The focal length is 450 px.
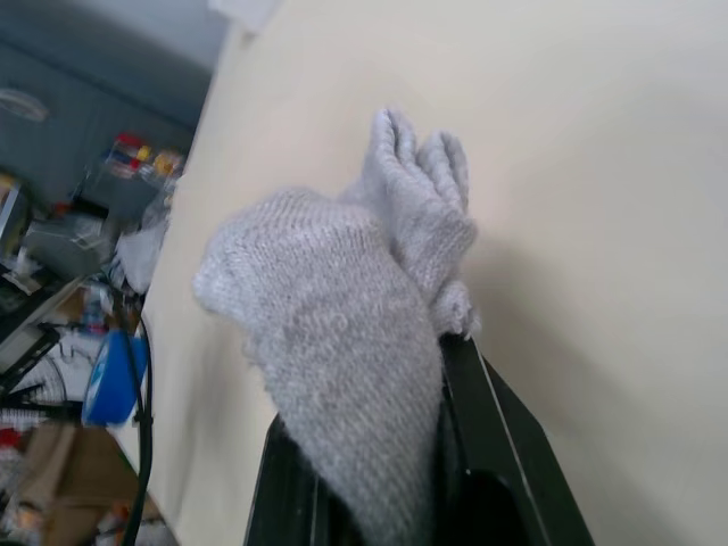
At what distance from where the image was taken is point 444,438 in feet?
0.20

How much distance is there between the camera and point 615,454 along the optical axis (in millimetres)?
93

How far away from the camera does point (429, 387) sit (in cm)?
6.1

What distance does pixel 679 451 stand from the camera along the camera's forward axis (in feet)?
0.28

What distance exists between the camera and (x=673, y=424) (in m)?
0.09

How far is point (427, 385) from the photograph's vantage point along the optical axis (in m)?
0.06

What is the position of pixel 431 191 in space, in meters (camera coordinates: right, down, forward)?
(0.012, -0.014, 0.082)

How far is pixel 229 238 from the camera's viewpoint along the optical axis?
0.07 m

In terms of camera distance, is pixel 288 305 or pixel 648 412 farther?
pixel 648 412

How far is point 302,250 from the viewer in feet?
0.21

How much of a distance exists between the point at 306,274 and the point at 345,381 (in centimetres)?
1.6

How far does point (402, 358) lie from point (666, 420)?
6.3cm

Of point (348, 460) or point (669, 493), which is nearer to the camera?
point (348, 460)

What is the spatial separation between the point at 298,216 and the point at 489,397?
3.9cm

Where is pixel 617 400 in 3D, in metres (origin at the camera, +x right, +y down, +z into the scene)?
(0.054, 0.028, 0.095)

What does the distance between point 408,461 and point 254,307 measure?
0.03 m

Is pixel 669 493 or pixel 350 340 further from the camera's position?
pixel 669 493

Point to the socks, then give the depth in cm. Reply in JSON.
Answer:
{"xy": [342, 364], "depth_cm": 5.8}
